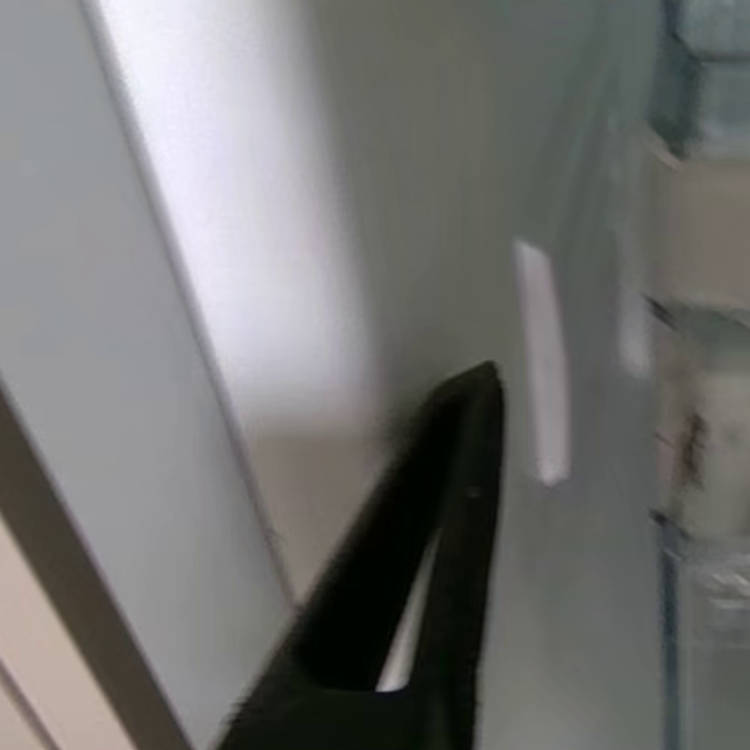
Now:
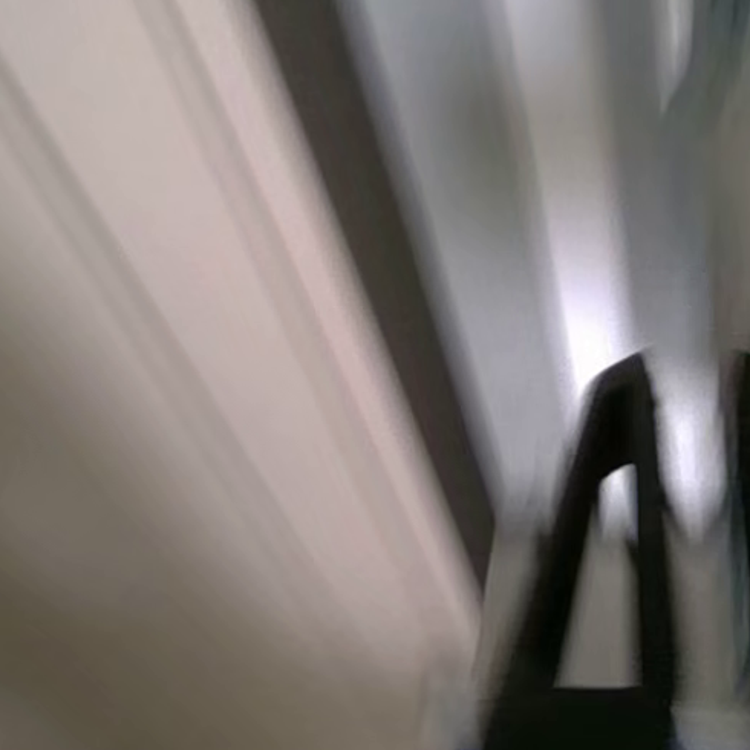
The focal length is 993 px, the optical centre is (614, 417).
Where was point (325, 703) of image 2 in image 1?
out of view
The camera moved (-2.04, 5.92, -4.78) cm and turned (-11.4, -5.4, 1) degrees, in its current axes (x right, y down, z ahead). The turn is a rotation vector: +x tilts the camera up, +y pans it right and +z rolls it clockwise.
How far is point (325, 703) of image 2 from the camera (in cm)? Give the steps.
In image 1: out of view, so can't triangulate
Depth by eye ≈ 49.5 cm
